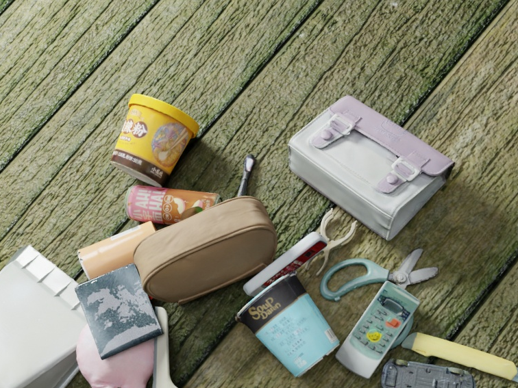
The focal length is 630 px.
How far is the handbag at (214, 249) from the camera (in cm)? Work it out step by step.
Endpoints: (142, 280), (272, 223)
Actual span ≈ 20.7 cm
Span in pixels = √((272 − 142)² + (280 − 223)²) = 142 px
Depth = focal length × actual span / span in pixels = 630 × 20.7 / 142 = 91.8 cm
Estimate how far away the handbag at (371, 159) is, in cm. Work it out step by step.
Endpoints: (306, 124), (423, 206)
Actual span ≈ 20.9 cm
Span in pixels = √((423 − 306)² + (206 − 124)²) = 143 px
Depth = focal length × actual span / span in pixels = 630 × 20.9 / 143 = 92.1 cm
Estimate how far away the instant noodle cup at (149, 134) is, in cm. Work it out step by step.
Endpoints: (170, 104), (133, 177)
Actual span ≈ 13.1 cm
Span in pixels = √((170 − 133)² + (177 − 104)²) = 82 px
Depth = focal length × actual span / span in pixels = 630 × 13.1 / 82 = 100.6 cm
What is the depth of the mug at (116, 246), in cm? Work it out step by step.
Endpoints: (79, 263), (155, 231)
Actual span ≈ 12.7 cm
Span in pixels = √((155 − 79)² + (263 − 231)²) = 82 px
Depth = focal length × actual span / span in pixels = 630 × 12.7 / 82 = 97.6 cm
